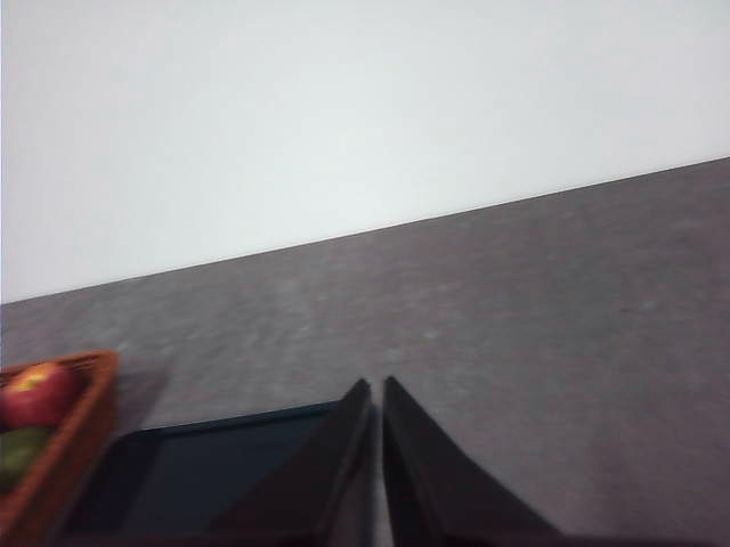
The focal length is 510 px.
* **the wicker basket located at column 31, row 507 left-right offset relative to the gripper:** left: 10.8 inches
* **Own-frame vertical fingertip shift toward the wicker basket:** down
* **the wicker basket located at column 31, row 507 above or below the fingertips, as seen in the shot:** below
